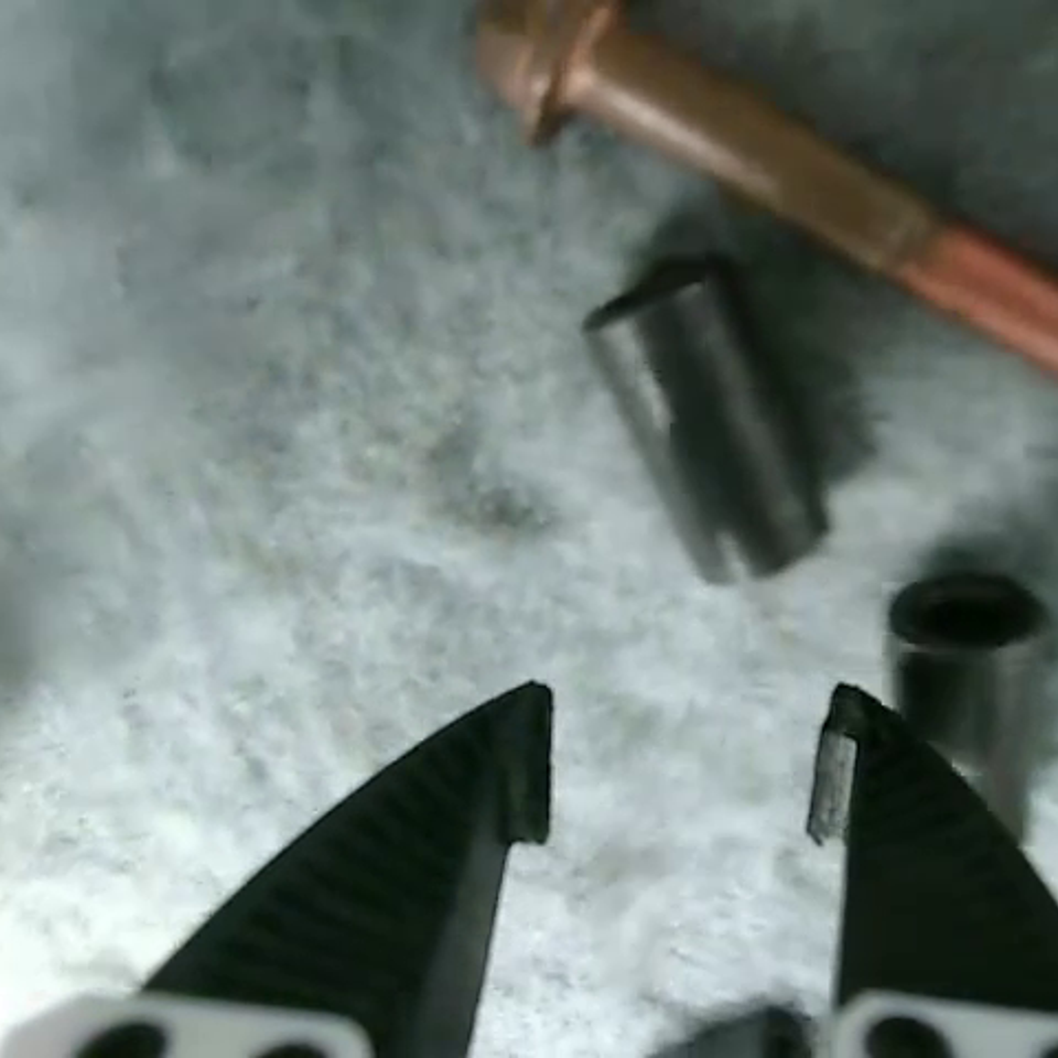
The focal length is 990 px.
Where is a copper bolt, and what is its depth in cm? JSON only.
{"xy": [812, 199], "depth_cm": 9.9}
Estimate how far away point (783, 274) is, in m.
0.11
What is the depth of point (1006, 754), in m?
0.12
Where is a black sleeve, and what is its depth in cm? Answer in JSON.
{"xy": [713, 419], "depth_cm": 10.8}
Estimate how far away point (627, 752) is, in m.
0.15
